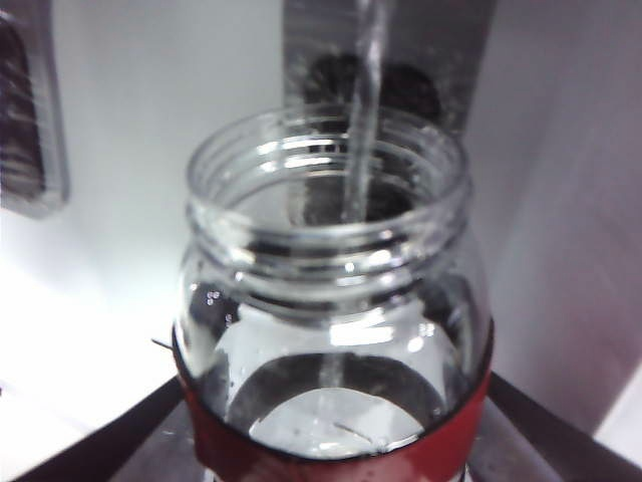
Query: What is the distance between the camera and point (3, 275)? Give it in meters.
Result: 0.208 m
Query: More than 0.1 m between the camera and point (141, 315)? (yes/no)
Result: yes
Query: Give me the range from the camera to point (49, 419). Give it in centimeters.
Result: 22.8 cm
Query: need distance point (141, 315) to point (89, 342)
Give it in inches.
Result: 1.6 in
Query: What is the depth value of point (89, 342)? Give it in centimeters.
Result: 25.0 cm
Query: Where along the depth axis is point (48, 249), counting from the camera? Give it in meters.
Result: 0.215 m
